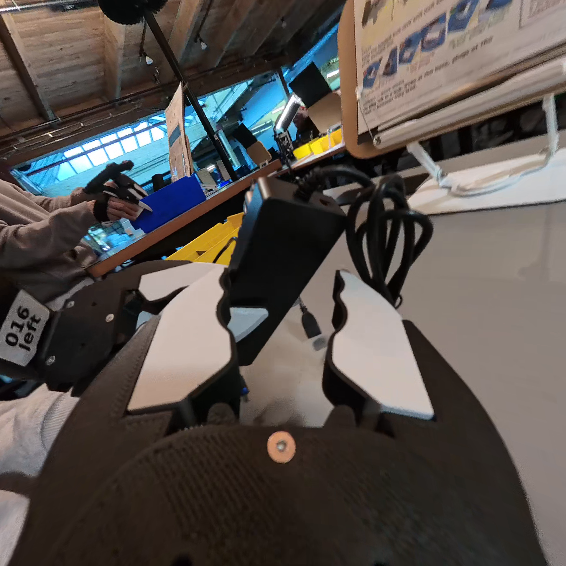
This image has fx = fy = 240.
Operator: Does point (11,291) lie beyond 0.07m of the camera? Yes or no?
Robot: yes
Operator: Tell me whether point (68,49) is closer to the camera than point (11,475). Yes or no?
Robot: no
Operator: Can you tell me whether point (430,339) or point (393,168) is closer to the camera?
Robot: point (430,339)
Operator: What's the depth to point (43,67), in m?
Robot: 3.5m
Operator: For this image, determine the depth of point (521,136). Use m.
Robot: 1.8m
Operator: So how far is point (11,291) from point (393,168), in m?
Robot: 2.2m
